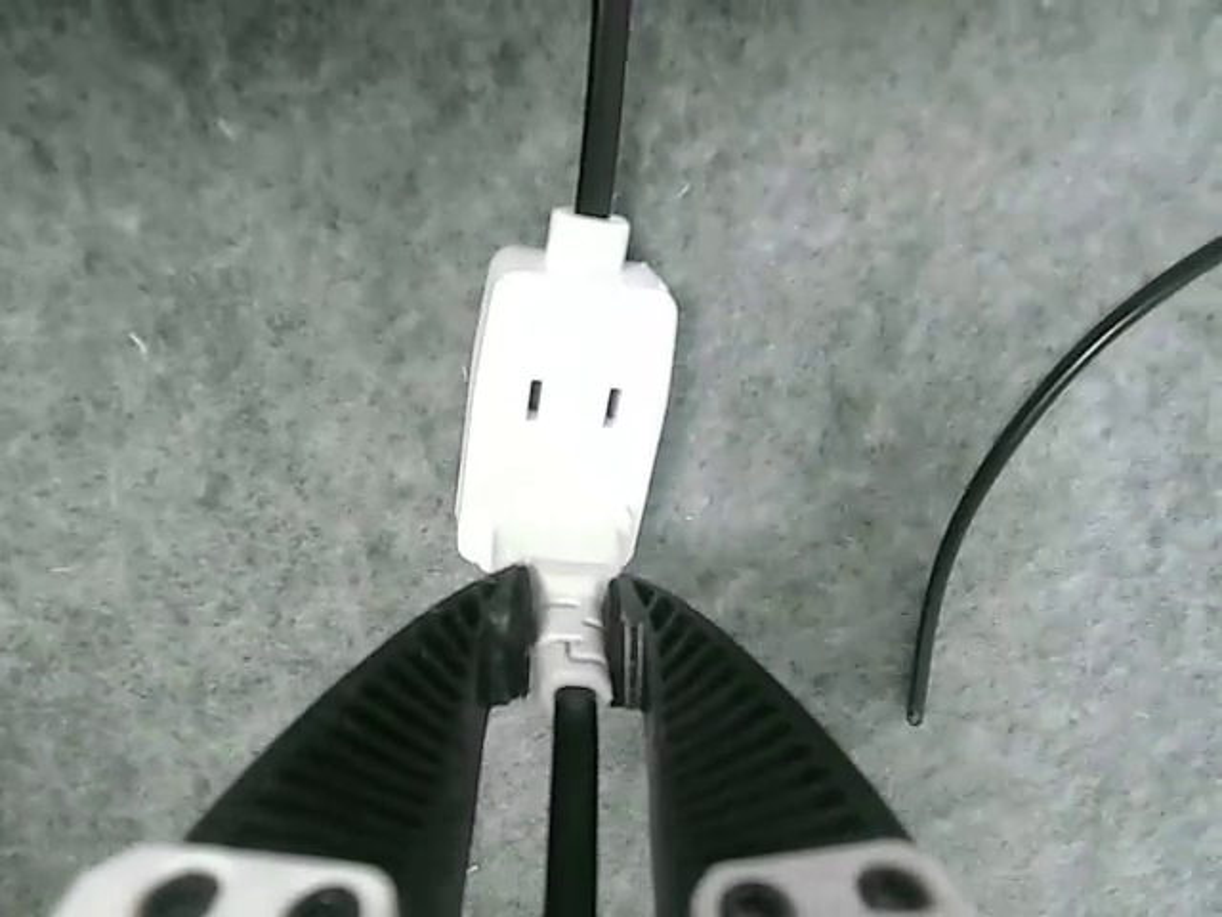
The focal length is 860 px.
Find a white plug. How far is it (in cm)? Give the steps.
Pixel: (575, 339)
Edges: (464, 441), (651, 473)
Apparent span = √((651 − 464)² + (473 − 441)²) = 190 px
Real span ≈ 3.1 cm
Depth = focal length × real span ÷ apparent span = 860 × 3.1 ÷ 190 = 14.0 cm
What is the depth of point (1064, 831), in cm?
20.0
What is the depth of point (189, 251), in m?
0.13
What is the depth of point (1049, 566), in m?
0.17
